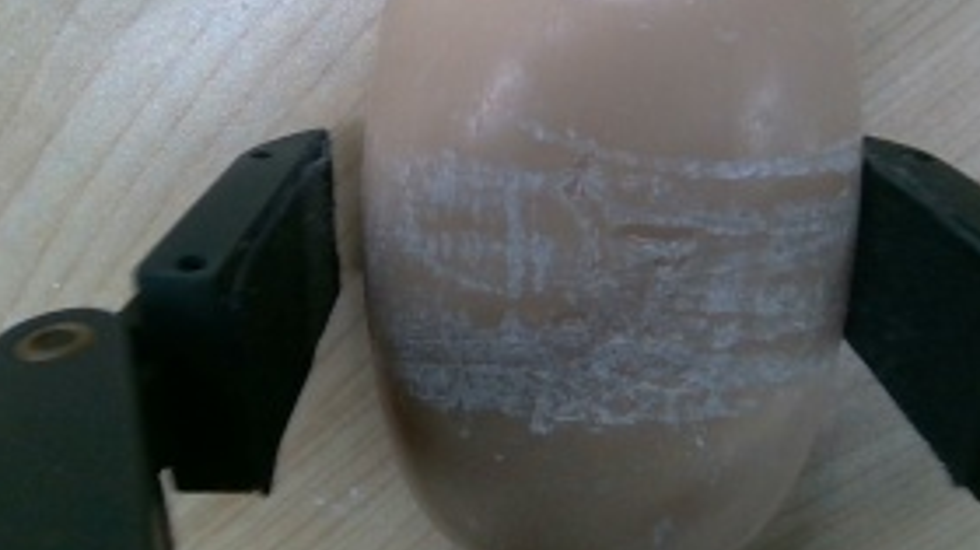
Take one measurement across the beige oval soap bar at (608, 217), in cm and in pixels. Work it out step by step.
Real size: about 5.0 cm
Edge pixels: (365, 217), (855, 217)
Size in the image = 855 - 365 = 490 px
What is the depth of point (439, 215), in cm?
7.3
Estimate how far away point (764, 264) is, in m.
0.072
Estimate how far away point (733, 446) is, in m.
0.077
